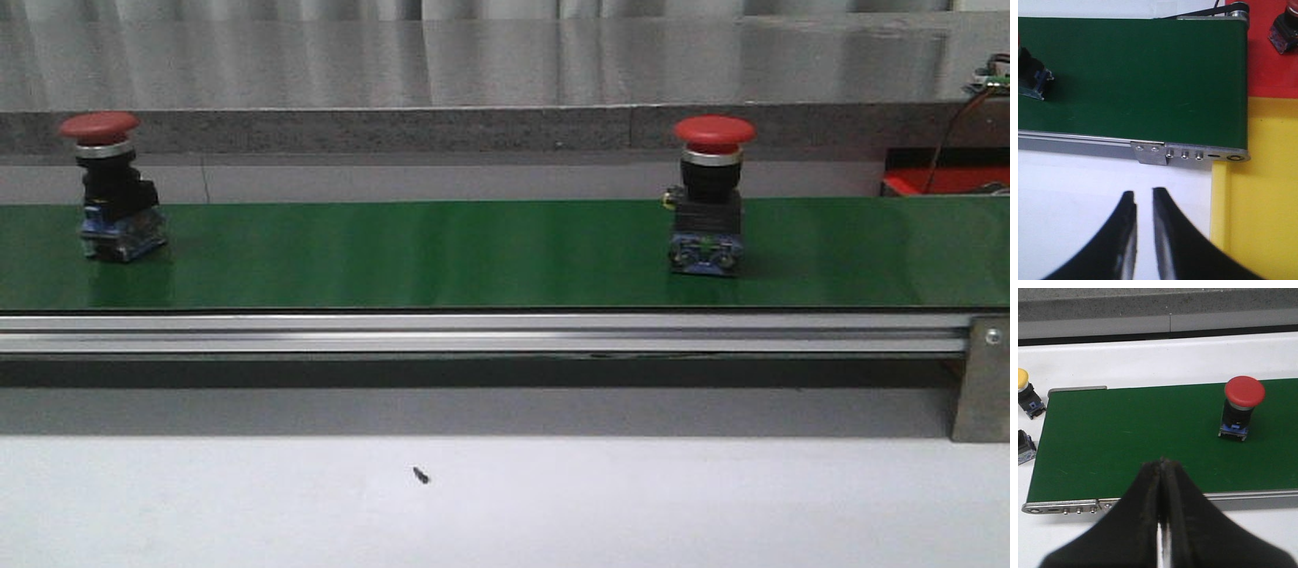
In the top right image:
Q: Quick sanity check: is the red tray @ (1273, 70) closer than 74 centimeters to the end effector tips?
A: Yes
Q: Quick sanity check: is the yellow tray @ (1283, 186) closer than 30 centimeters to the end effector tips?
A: Yes
